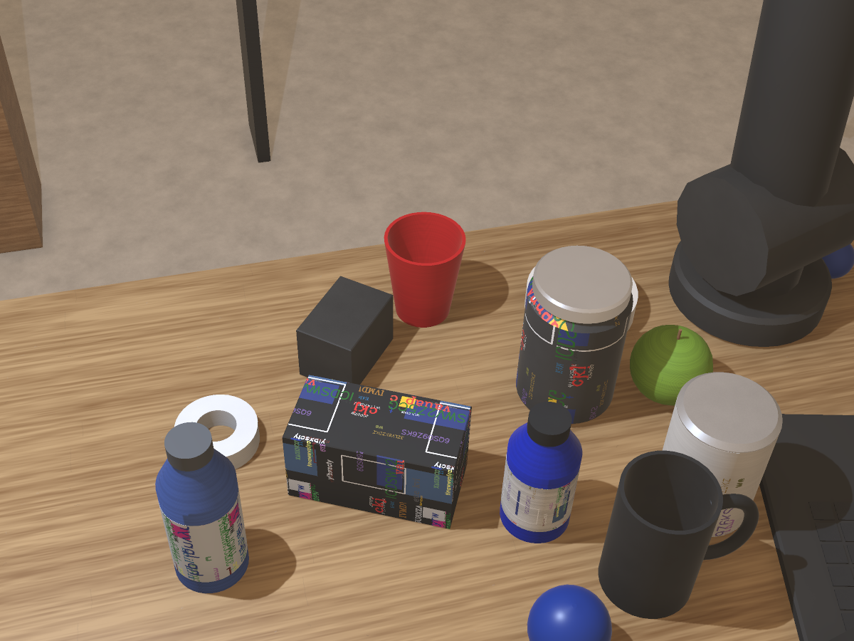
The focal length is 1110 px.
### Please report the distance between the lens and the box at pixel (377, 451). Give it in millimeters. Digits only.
798

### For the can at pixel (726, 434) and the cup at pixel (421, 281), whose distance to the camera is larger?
cup

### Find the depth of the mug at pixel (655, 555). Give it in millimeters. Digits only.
735

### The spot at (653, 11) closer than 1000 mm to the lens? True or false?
false

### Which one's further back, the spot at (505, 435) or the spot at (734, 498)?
spot at (505, 435)

